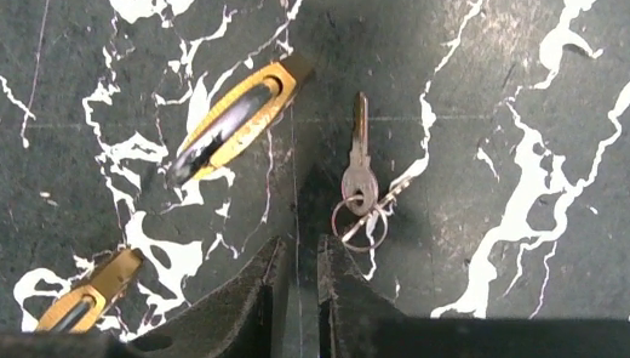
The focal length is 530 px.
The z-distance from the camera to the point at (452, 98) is 150 mm.
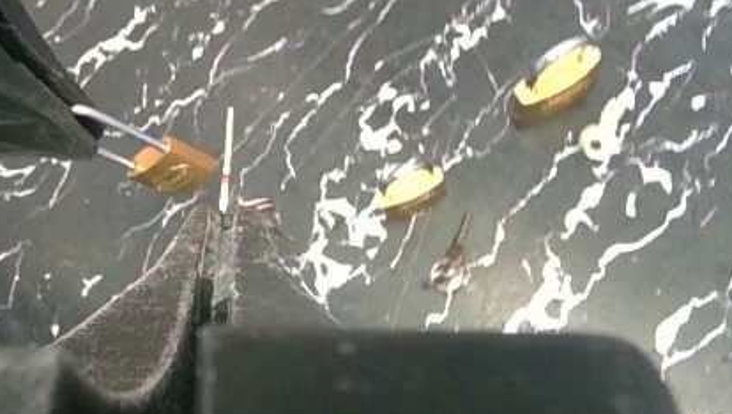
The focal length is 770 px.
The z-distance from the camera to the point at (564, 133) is 439 mm.
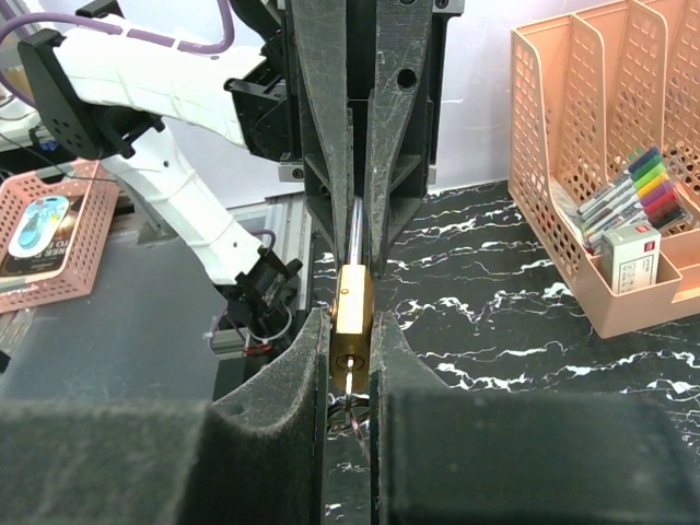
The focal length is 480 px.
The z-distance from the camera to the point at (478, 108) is 782 mm.
